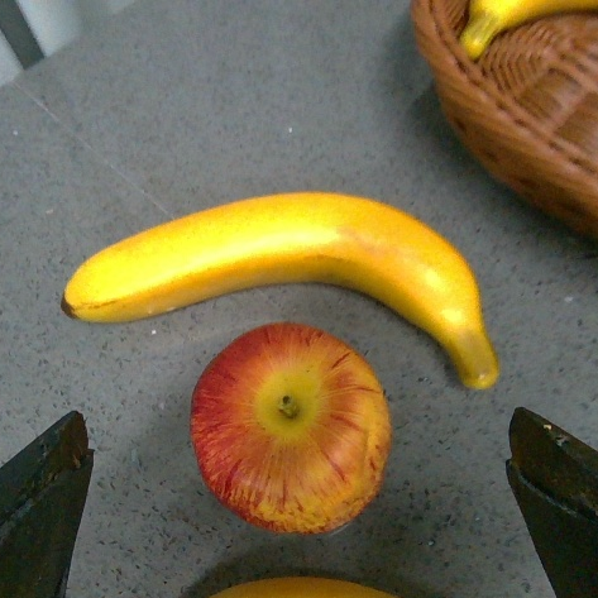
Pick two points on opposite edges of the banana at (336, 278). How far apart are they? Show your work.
Physical span: about 15.6 cm
Opposite edges: (122, 241), (479, 303)
Span in the image = sqrt((479 - 122)^2 + (303 - 241)^2) = 362 px
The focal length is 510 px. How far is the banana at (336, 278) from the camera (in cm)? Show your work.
Depth = focal length * physical span / span in the image = 510 * 15.6 / 362 = 22.0 cm
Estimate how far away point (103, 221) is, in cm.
28.3
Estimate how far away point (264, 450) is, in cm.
15.0
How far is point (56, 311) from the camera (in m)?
0.26
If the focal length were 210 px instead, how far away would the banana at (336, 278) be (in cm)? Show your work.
Depth = focal length * physical span / span in the image = 210 * 15.6 / 362 = 9.0 cm
